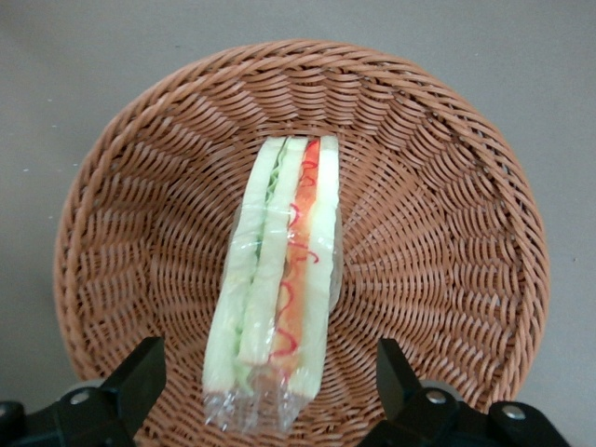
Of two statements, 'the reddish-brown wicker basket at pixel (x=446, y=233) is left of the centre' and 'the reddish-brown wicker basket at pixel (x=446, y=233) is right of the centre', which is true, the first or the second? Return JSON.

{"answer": "the second"}

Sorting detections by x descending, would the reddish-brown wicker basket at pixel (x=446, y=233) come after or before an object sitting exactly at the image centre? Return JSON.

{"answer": "before"}

